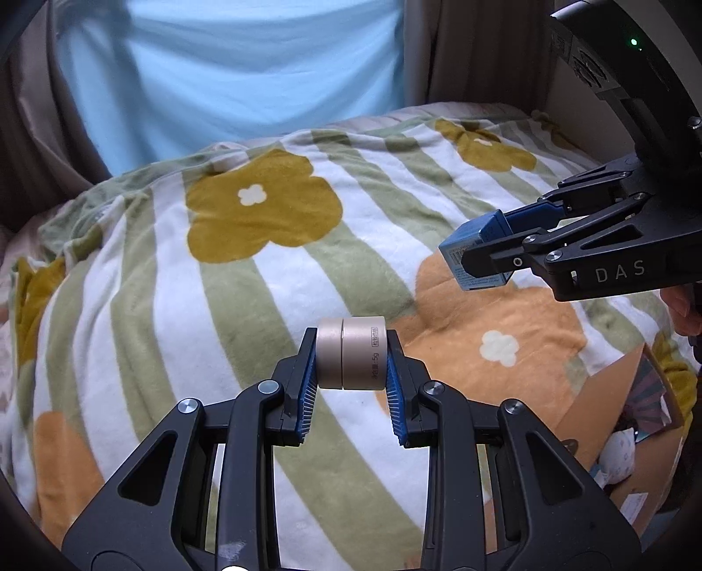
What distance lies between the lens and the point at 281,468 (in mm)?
193

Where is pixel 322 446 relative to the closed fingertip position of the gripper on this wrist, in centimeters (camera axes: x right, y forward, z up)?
(-2.4, 7.9, -11.1)

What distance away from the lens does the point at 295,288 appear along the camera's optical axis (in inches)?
11.14

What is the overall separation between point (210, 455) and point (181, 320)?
23.4 centimetres

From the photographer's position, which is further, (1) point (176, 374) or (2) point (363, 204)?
(2) point (363, 204)

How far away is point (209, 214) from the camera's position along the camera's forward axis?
35.1 centimetres

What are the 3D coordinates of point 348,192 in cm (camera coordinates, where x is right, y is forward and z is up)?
(-0.2, 37.6, 13.3)

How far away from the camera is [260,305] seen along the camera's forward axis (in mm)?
269

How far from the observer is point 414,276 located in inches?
11.62

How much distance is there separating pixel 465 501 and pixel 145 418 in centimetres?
28.9

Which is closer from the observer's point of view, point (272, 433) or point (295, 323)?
point (272, 433)

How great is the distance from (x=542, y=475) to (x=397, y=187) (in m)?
0.394

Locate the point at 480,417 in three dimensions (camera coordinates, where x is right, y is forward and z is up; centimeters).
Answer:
(3.9, 6.7, -4.0)

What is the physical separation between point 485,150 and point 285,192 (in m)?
0.411

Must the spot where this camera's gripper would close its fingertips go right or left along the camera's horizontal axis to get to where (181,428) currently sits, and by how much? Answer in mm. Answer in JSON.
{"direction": "left", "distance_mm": 47}

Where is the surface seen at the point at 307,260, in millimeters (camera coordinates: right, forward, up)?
(-48, 305, 27)

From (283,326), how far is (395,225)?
18.9cm

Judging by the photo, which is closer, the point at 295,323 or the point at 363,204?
the point at 295,323

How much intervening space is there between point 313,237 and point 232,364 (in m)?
0.176

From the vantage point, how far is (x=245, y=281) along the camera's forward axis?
283 mm

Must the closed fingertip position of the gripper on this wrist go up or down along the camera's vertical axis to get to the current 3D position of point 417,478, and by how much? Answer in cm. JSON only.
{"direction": "down", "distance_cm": 13.9}

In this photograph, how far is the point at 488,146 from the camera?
0.466m

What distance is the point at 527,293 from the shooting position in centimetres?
28.2

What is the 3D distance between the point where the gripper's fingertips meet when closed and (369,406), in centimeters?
13.2

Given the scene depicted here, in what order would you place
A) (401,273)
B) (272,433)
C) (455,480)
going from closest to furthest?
(455,480) → (272,433) → (401,273)

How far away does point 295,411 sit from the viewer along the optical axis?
0.073 meters

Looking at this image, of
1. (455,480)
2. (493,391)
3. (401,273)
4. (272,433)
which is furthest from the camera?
(401,273)
